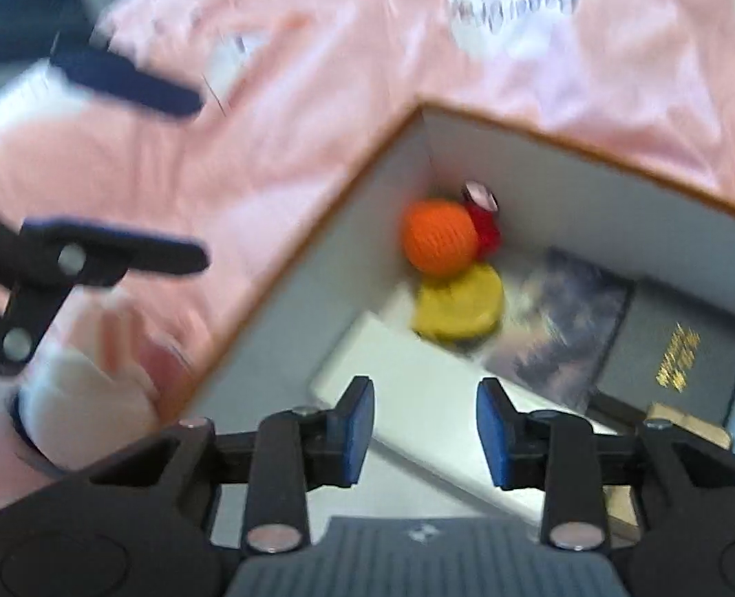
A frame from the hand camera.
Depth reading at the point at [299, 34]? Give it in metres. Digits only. 0.455
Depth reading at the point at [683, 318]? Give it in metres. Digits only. 0.224
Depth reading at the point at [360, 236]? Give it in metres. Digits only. 0.259
